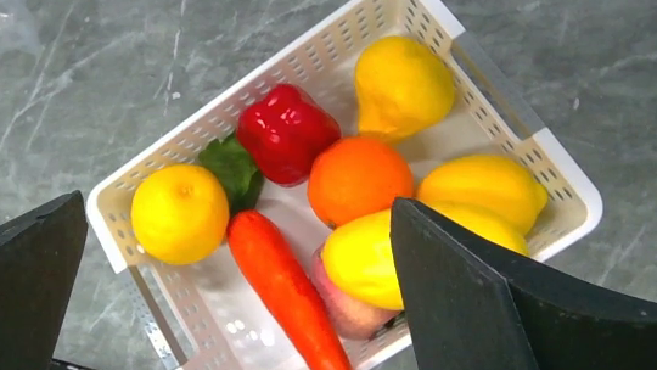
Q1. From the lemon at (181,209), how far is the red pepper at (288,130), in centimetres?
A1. 9.7 centimetres

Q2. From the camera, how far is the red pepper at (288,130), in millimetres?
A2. 368 millimetres

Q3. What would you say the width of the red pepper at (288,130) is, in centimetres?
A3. 5.9 centimetres

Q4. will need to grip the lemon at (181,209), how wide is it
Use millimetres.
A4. 73 millimetres

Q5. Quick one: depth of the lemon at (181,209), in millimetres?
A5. 383 millimetres

